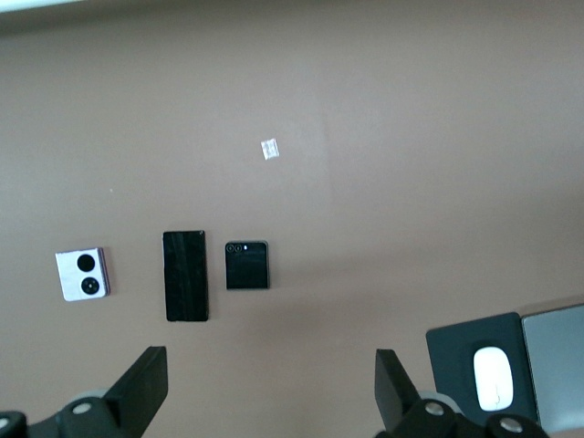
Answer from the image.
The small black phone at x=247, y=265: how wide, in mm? 74 millimetres.
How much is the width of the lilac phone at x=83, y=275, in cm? 8 centimetres.
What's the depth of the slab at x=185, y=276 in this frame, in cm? 60 centimetres.
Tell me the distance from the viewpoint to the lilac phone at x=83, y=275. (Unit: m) 0.60 metres.
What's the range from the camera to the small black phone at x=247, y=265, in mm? 602 millimetres.
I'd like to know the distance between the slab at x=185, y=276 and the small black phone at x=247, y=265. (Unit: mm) 107 millimetres.
